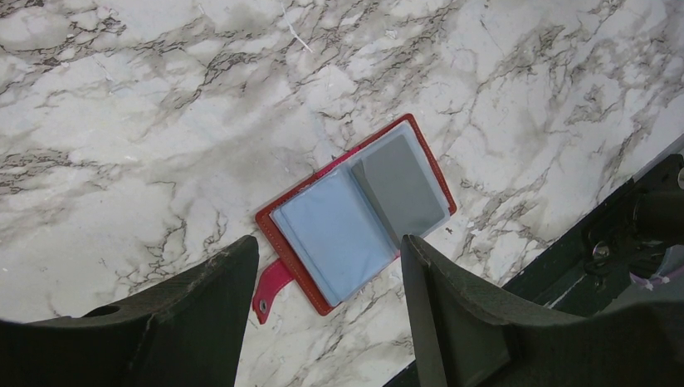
Question: Quick one: depth of pixel (110, 265)? I need it in cm. Answer in JSON.
Answer: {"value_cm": 23.9}

Question: Measure the straight-line distance from pixel (479, 194) to pixel (616, 89). I need it in cm. Answer in JSON.
Answer: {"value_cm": 23.1}

Question: How distant is pixel (192, 281) from pixel (110, 265)? I need it in cm. Answer in JSON.
Answer: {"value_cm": 18.7}

Question: Okay, pixel (479, 194) versus pixel (52, 252): which one's closer to the camera? Answer in JSON.
Answer: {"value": "pixel (52, 252)"}

